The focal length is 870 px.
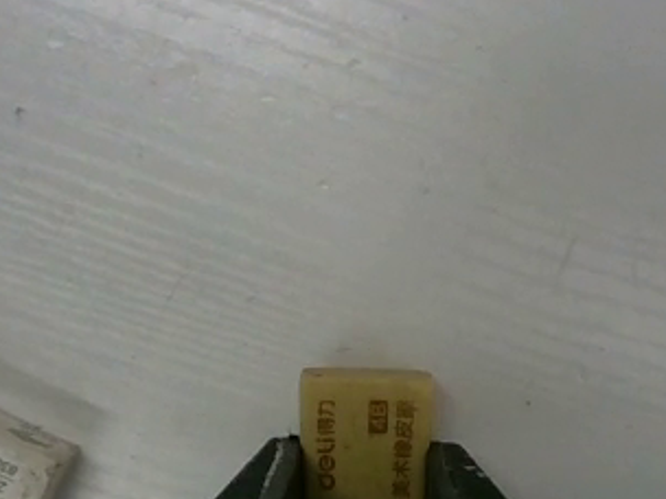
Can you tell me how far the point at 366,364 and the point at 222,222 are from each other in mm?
36

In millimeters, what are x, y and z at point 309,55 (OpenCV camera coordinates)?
(-4, -33, 152)

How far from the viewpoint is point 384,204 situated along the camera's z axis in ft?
0.50

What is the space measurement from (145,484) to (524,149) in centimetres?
9.0

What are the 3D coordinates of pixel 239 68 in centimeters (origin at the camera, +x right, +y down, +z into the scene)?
(-1.6, -3.1, 15.2)

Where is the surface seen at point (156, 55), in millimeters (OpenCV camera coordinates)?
(-30, -33, 152)

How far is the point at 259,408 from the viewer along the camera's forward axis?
6.05 inches

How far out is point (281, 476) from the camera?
0.12 metres

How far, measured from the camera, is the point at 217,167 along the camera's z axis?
153 mm

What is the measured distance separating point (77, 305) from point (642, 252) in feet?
0.33

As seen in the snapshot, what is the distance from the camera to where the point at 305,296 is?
0.15 m

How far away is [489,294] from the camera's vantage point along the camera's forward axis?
0.501 ft

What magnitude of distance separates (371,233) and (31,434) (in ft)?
0.22

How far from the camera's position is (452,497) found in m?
0.11

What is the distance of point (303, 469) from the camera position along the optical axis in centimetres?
13.8

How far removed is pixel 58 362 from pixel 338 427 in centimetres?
5.3

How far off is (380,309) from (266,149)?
1.34 inches

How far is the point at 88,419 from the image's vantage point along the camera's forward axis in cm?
15.4
